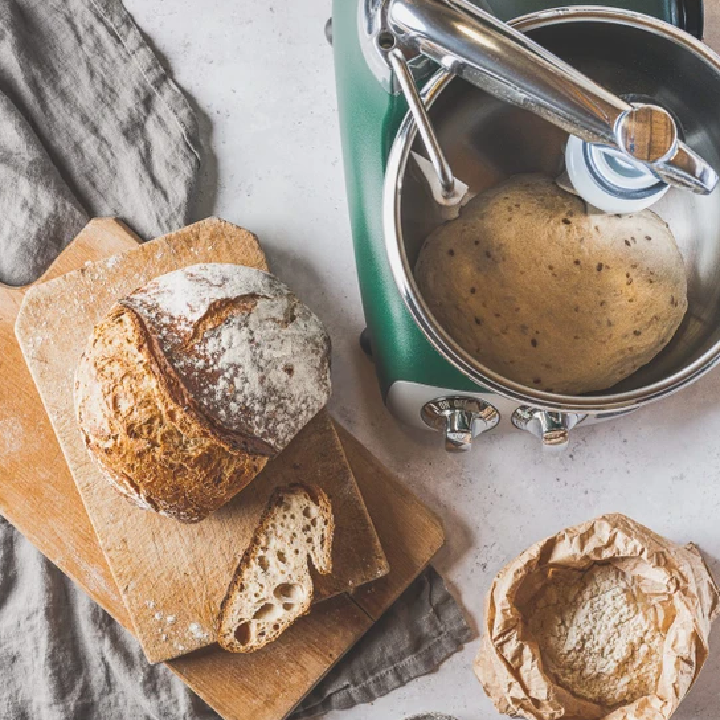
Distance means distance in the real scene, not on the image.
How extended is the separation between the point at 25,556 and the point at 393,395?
1.63ft

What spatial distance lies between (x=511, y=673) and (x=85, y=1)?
0.93 m

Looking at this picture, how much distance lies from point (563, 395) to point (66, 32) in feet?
2.47

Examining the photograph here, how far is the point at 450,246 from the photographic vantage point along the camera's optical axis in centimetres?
80

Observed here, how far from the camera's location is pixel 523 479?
1070mm

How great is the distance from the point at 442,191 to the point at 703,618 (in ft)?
1.81

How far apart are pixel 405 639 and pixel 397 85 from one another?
0.63 m

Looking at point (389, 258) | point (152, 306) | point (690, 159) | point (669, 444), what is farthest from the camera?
point (669, 444)

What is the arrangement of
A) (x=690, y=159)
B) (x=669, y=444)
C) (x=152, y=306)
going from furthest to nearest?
(x=669, y=444), (x=152, y=306), (x=690, y=159)

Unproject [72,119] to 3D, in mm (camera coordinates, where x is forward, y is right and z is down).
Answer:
(1078, -352, -294)

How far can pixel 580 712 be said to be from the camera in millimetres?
965

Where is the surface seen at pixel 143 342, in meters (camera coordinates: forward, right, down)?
(0.87, -0.21, -0.02)

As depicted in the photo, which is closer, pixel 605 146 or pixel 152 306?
pixel 605 146

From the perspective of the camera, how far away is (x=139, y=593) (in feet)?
3.19

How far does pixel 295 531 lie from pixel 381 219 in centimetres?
35

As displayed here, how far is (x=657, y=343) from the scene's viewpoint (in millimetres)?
812

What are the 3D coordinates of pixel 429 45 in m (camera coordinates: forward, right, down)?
(0.62, 0.05, -0.22)

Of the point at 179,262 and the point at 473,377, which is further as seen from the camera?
the point at 179,262

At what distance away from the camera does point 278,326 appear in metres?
0.91

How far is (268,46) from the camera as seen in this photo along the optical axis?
1.11 m

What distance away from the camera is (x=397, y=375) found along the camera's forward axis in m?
0.91

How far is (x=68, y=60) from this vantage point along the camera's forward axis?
1.08 m

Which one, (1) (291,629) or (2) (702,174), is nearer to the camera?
(2) (702,174)
